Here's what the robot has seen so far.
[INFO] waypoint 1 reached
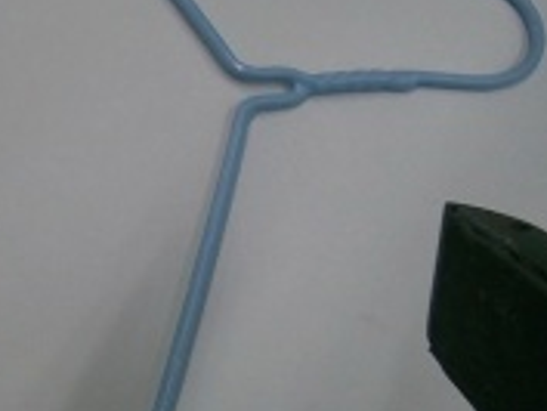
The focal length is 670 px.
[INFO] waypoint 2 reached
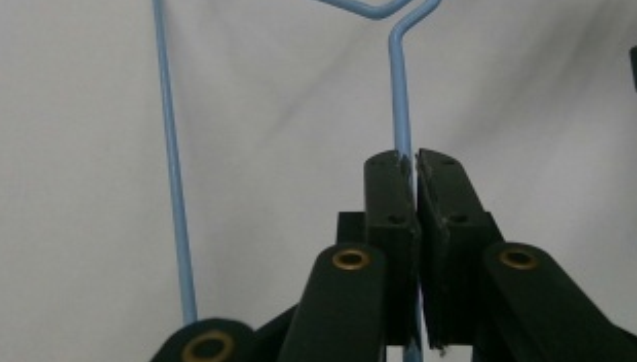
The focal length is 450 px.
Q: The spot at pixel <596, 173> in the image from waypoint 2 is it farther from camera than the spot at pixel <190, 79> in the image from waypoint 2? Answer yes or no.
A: No
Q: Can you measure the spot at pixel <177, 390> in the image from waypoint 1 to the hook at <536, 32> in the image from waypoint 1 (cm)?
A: About 15.8 cm
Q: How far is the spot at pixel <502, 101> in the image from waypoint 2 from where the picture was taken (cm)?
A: About 21.7 cm
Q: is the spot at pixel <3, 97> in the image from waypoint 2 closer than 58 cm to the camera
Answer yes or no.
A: Yes
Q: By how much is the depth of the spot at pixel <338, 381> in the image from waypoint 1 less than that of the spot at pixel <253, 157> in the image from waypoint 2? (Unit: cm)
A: 5.3 cm
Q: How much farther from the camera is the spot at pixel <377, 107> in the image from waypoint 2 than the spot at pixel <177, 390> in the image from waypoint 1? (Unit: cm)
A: 6.8 cm
